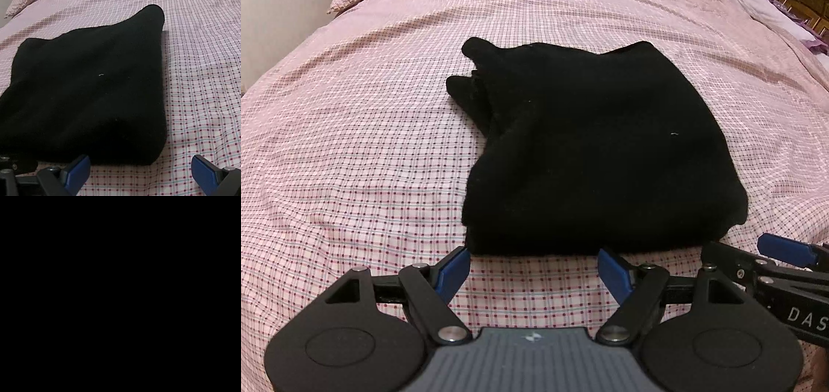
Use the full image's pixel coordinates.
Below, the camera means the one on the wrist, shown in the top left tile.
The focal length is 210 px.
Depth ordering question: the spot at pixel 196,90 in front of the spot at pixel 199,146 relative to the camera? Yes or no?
no
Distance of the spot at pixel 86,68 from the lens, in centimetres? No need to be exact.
approximately 23 cm
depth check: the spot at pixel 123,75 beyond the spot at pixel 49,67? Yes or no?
no
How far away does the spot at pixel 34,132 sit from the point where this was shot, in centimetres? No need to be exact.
approximately 19 cm
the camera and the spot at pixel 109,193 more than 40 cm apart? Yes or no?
no
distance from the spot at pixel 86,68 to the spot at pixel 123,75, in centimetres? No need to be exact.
approximately 5 cm
